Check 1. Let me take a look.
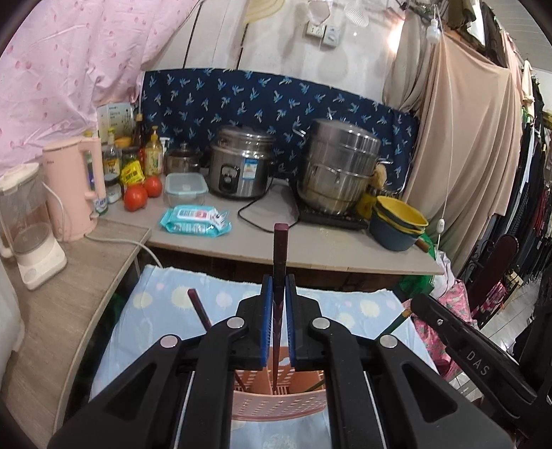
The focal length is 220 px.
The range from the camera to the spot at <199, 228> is 0.569 meters.
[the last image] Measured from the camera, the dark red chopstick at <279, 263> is 0.115 meters away.
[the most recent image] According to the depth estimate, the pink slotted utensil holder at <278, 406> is 0.193 meters from the camera.
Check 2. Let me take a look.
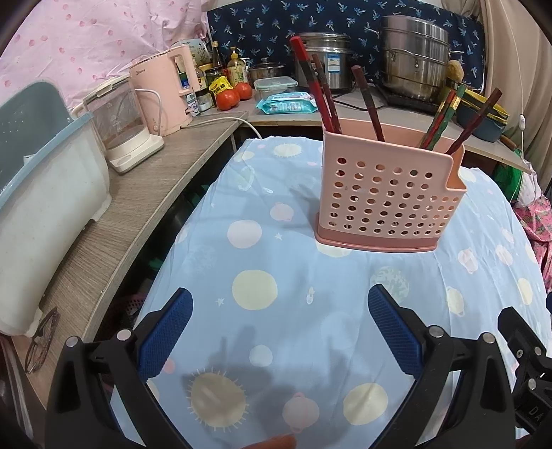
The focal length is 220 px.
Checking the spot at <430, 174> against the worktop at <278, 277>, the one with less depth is the spot at <430, 174>.
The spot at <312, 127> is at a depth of 0.548 meters.
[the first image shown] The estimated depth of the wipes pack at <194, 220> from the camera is 0.565 meters.
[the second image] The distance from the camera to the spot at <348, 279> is 0.238 meters.
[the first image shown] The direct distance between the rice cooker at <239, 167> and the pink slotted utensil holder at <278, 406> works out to 0.693 meters.
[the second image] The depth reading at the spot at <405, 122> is 0.507 meters.
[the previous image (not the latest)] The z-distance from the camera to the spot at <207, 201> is 0.757 meters.
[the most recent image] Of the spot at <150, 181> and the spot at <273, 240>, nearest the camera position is the spot at <273, 240>.
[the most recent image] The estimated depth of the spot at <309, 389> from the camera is 0.162 meters.
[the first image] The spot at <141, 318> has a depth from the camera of 0.325 meters.
